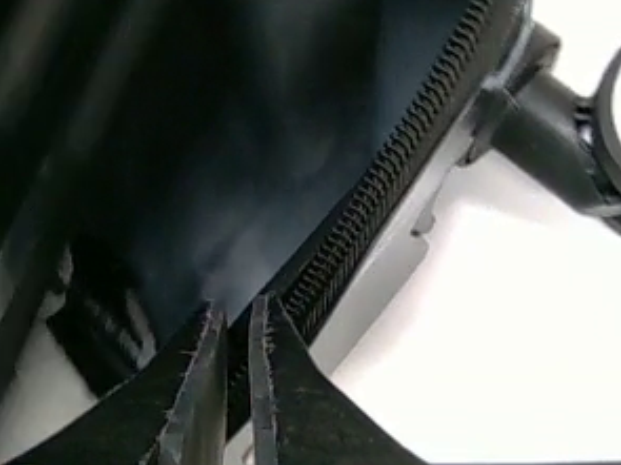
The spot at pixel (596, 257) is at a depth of 24.6 cm.
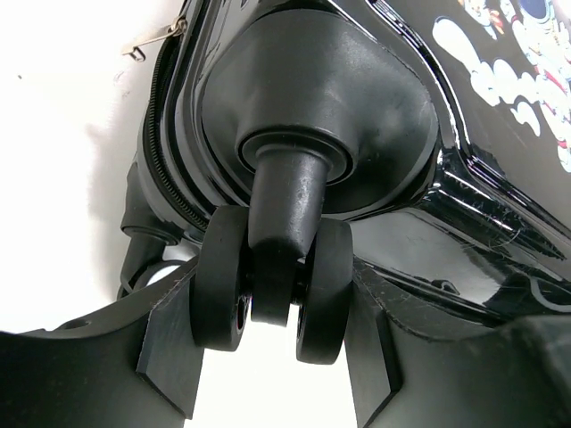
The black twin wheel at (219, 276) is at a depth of 11.0 cm.
